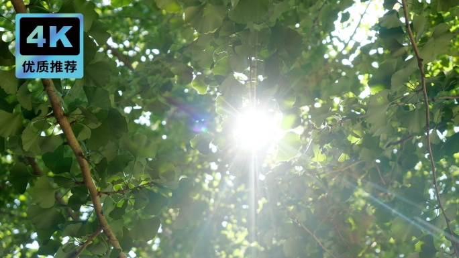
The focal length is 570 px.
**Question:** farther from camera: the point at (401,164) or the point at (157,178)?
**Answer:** point at (401,164)

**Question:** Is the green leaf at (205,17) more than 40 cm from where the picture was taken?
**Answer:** yep

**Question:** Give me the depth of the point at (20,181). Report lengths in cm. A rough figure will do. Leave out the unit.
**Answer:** 104

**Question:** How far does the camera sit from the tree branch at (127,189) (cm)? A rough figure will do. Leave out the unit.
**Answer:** 104

